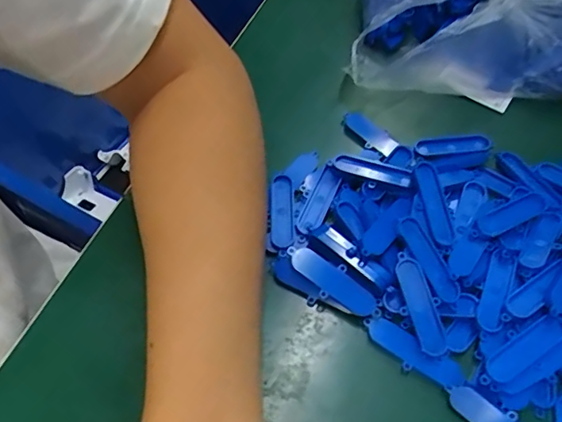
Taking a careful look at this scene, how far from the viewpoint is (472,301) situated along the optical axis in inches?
10.87

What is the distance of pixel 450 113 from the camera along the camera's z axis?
1.252 ft

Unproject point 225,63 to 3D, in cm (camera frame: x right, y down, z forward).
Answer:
(-3.2, -8.5, 29.2)

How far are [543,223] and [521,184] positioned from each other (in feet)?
0.099

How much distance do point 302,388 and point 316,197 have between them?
113mm

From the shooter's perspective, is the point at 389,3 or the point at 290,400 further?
the point at 389,3

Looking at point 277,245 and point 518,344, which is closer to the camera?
point 518,344

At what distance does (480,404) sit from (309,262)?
0.111 m

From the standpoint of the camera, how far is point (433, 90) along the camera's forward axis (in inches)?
14.57

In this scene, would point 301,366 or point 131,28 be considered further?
point 301,366

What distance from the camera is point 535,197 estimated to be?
0.310 metres

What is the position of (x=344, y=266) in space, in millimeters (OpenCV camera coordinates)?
(35, 31, 281)

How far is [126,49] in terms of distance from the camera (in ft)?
0.788

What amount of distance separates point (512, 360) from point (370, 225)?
10.0cm

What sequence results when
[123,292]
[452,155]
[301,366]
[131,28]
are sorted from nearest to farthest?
[131,28] → [301,366] → [123,292] → [452,155]

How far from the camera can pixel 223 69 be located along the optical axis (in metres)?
0.288

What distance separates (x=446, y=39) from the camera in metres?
0.316

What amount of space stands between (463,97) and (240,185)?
19.2 cm

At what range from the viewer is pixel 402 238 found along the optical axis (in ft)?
0.924

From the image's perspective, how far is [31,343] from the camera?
0.296 m

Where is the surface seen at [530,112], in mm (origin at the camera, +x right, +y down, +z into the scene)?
(182, -72, 368)

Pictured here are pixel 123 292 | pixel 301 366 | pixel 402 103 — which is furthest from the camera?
pixel 402 103

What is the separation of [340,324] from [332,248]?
42 mm
